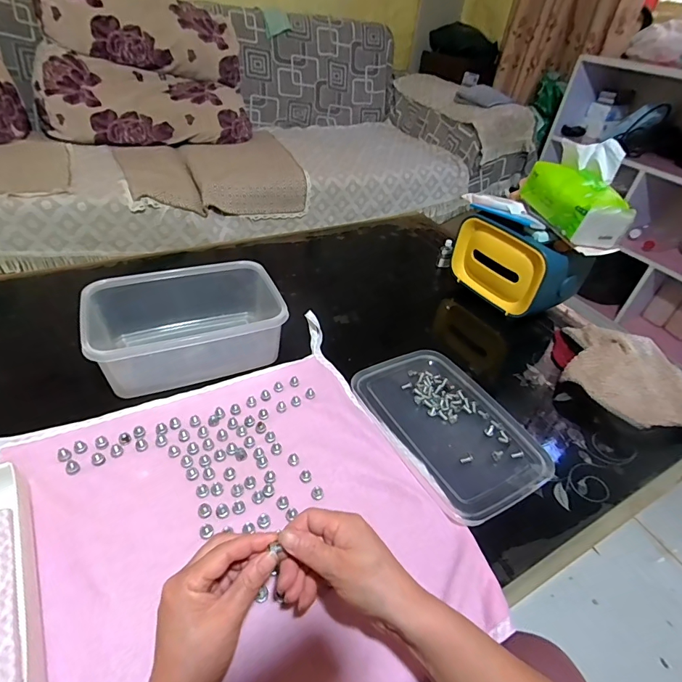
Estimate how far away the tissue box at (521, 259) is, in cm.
68.2
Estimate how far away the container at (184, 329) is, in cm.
55.0
